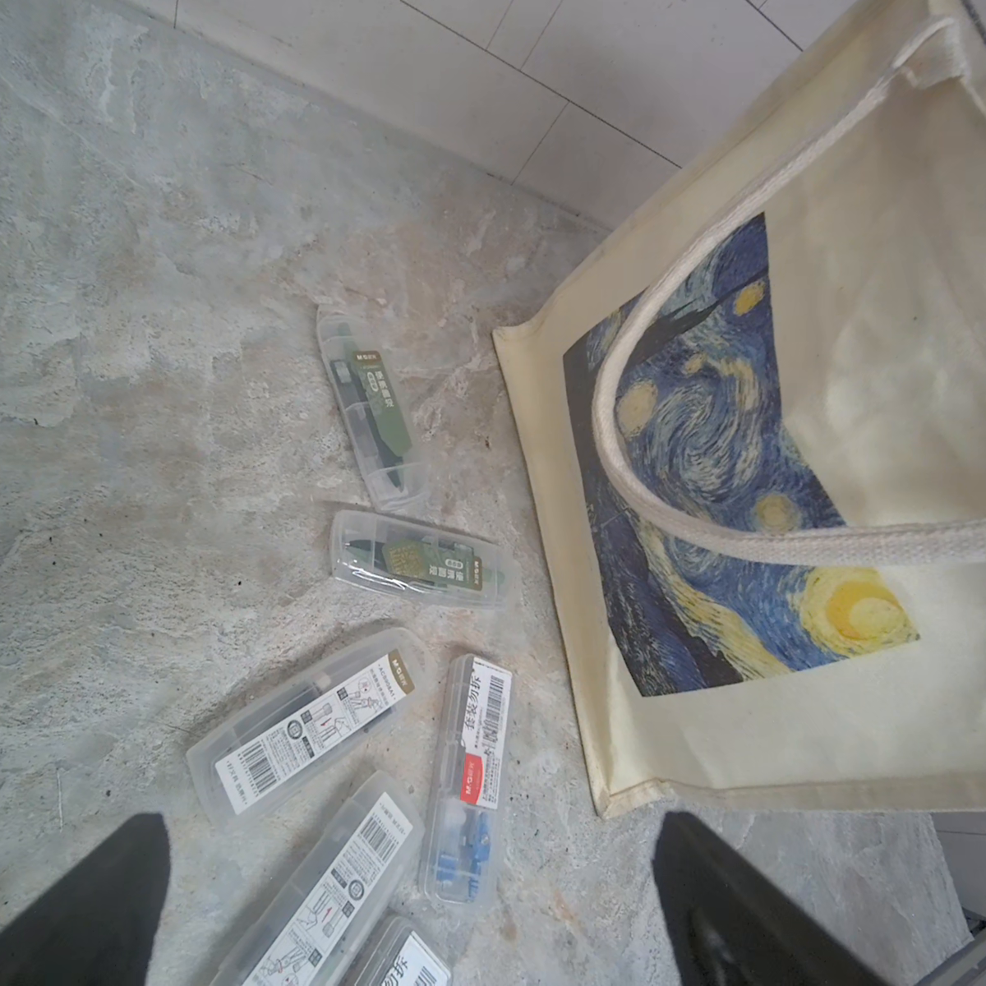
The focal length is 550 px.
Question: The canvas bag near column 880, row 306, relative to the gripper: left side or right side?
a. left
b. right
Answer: b

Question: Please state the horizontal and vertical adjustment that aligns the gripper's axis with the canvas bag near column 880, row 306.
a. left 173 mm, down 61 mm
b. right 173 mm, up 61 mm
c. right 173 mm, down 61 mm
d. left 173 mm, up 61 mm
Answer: b

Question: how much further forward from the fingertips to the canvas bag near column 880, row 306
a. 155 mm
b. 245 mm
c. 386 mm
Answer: a

